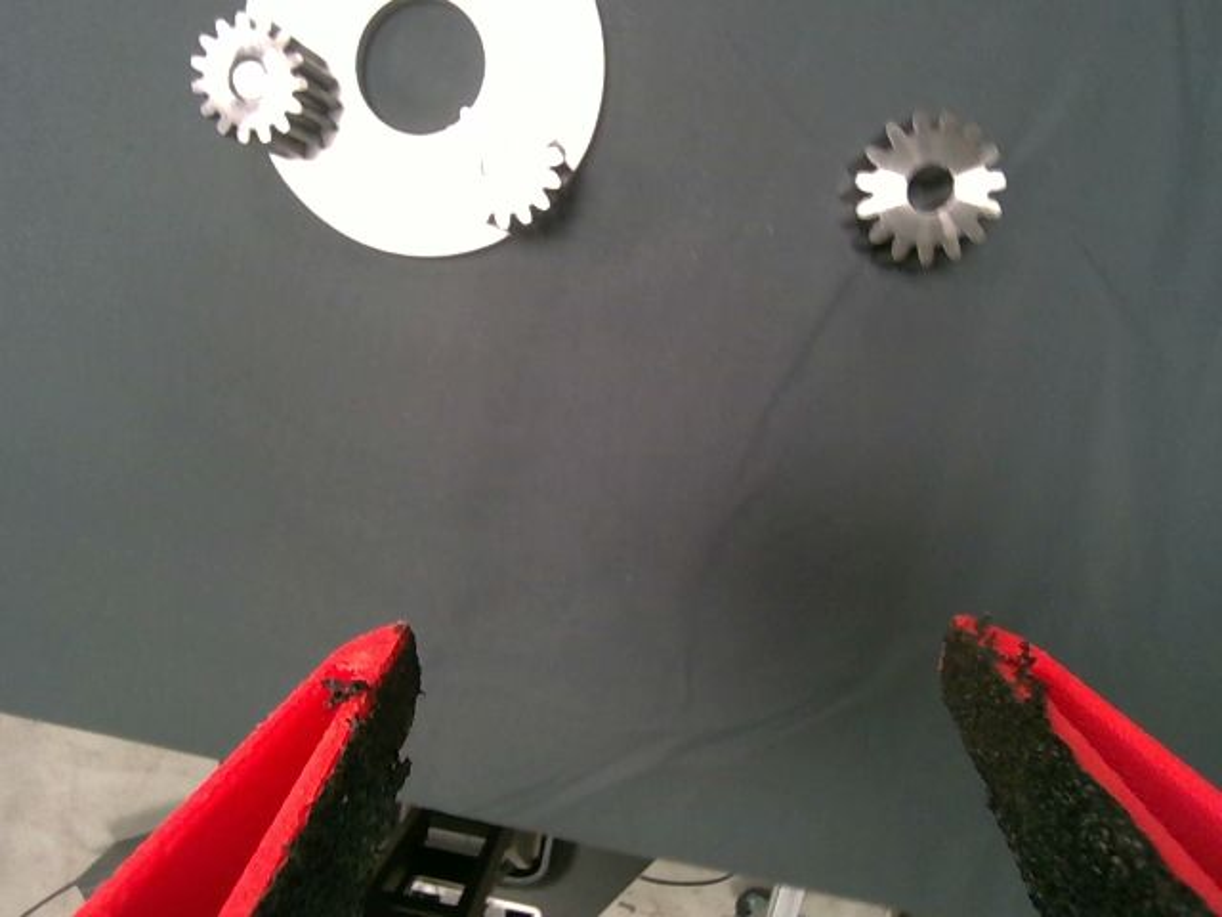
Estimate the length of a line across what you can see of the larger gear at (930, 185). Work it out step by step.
True span ≈ 4.8 cm
Endpoints: (930, 119), (930, 264)
Span in pixels = 264 − 119 = 145 px
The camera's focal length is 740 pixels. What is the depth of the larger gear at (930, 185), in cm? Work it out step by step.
Depth = focal length × true span ÷ span in pixels = 740 × 4.8 ÷ 145 = 24.5 cm
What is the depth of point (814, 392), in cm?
29.0
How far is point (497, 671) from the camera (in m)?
0.31
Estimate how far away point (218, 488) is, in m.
0.31
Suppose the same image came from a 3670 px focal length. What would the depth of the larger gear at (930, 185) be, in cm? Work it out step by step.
Depth = focal length × true span ÷ span in pixels = 3670 × 4.8 ÷ 145 = 121.5 cm
